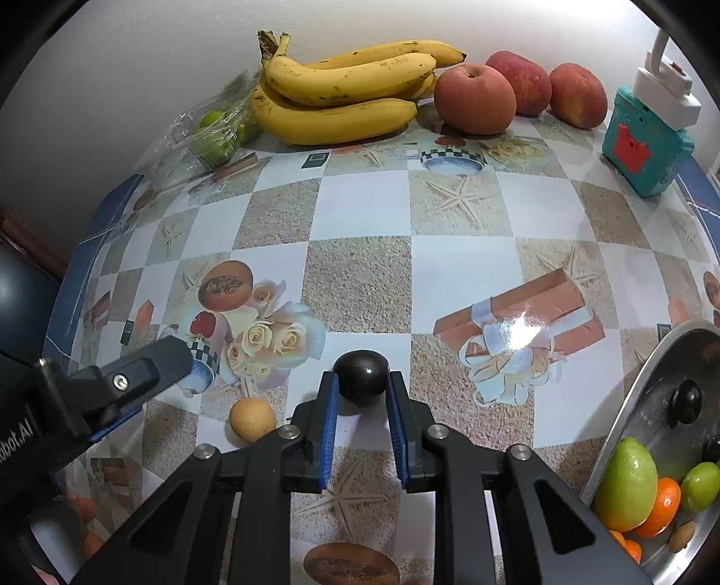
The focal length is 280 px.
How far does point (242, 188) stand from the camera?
0.23m

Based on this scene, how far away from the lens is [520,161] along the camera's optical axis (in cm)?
17.0

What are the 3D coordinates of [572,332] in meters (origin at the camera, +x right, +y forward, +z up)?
(0.120, 0.120, -0.013)

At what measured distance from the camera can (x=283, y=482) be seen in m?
0.06

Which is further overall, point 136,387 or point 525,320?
point 525,320

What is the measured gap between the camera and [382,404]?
13.3 cm

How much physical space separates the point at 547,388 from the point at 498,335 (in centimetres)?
4.0

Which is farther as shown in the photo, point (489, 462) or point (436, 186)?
point (436, 186)

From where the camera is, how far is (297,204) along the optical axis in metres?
0.20

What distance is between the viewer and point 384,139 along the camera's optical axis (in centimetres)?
20.9

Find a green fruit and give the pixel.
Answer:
(628,483)

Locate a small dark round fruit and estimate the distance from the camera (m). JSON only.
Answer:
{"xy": [360, 370], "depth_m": 0.122}

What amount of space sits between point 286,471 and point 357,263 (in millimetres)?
125

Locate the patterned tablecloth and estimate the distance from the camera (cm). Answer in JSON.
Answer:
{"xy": [360, 279], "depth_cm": 16.1}

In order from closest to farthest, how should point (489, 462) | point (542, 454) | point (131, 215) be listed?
point (489, 462) → point (542, 454) → point (131, 215)

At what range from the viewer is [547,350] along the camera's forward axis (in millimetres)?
122

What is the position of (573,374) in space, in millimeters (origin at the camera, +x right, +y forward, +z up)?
(116, 113, -35)

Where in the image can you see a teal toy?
[643, 143]

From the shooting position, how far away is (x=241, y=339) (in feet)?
0.54

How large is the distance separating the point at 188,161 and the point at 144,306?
180 millimetres

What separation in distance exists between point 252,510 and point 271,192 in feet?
0.73

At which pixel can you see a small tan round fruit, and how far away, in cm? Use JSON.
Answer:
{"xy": [252, 419], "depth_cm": 12.4}

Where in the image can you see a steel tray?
(648, 383)
